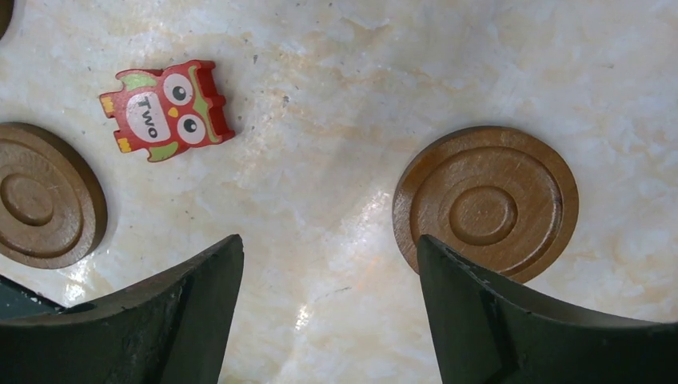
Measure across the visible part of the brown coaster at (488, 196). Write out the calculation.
Physical size ~ 10.9 cm
Edges: (395, 193), (577, 210)
Apparent size = sqrt((577 - 395)**2 + (210 - 193)**2) = 183 px
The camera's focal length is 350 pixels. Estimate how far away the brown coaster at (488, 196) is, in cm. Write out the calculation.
Depth = focal length * physical size / apparent size = 350 * 10.9 / 183 = 20.8 cm
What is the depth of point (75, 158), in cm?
23.4
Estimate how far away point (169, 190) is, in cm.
24.1
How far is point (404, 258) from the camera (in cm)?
23.4
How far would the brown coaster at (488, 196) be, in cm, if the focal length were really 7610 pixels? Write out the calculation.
Depth = focal length * physical size / apparent size = 7610 * 10.9 / 183 = 453.3 cm
